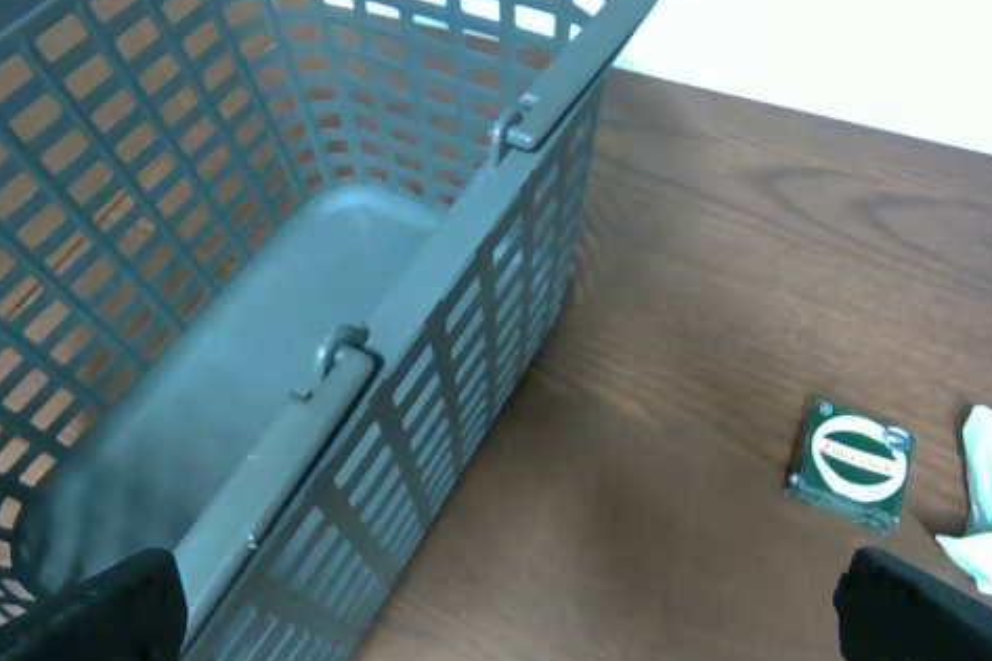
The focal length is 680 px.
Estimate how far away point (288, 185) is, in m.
0.53
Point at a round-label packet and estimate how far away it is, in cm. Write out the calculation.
Pixel: (852, 466)
Edges: (837, 510), (870, 417)
Span in the image = sqrt((870 - 837)**2 + (510 - 417)**2) = 99 px
True span ~ 6.4 cm
Distance from the camera = focal length * true span / span in the image = 680 * 6.4 / 99 = 44.0 cm
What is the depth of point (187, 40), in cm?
39.3
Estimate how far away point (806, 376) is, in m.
0.48
